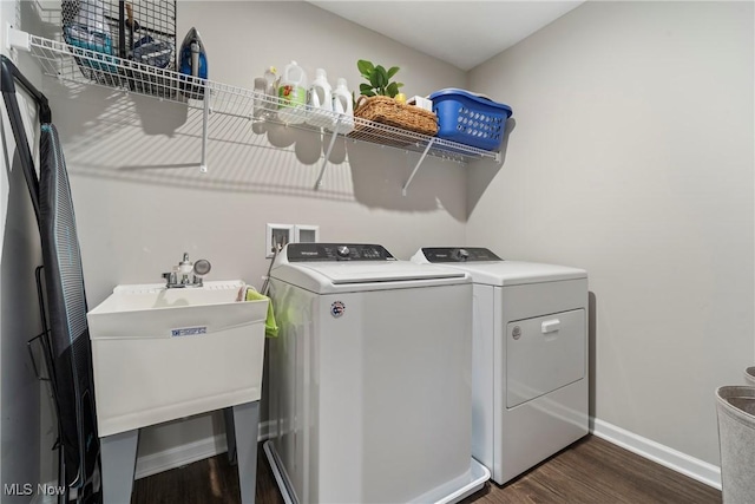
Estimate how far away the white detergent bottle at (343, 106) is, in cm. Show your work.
Opposite edges: (342, 77), (343, 133)
Real size ≈ 29.8 cm
Size in pixels = sqrt((343 - 342)^2 + (133 - 77)^2) = 56 px
Focal length ≈ 330 px
Distance = focal length * real size / size in pixels = 330 * 29.8 / 56 = 175.6 cm
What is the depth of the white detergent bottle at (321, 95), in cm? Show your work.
Opposite edges: (320, 68), (320, 128)
Real size ≈ 30.5 cm
Size in pixels = 128 - 68 = 60 px
Distance = focal length * real size / size in pixels = 330 * 30.5 / 60 = 167.8 cm
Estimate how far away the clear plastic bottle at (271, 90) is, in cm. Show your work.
Opposite edges: (270, 66), (273, 109)
Real size ≈ 21.5 cm
Size in pixels = sqrt((273 - 270)^2 + (109 - 66)^2) = 43 px
Distance = focal length * real size / size in pixels = 330 * 21.5 / 43 = 165.0 cm
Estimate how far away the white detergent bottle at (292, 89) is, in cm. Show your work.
Opposite edges: (292, 61), (292, 124)
Real size ≈ 30.4 cm
Size in pixels = 124 - 61 = 63 px
Distance = focal length * real size / size in pixels = 330 * 30.4 / 63 = 159.2 cm
